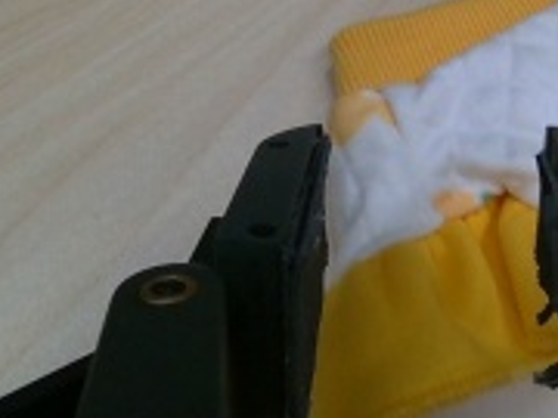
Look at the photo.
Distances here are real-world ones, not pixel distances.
- Euclidean the spot at pixel (162, 255)–the spot at pixel (333, 184): 43 millimetres
- sensor-to-spot at pixel (373, 91) distance: 147 millimetres
- far object the spot at pixel (162, 255) vs the spot at pixel (475, 360): the spot at pixel (162, 255)
- sensor-to-spot at pixel (10, 246) distance: 159 millimetres
- the spot at pixel (10, 246) → the spot at pixel (289, 264) length: 102 millimetres
- camera-nearest of the spot at pixel (261, 128) and the spot at pixel (289, 264): the spot at pixel (289, 264)
- the spot at pixel (261, 128) ↔ the spot at pixel (373, 91) distance: 32 millimetres
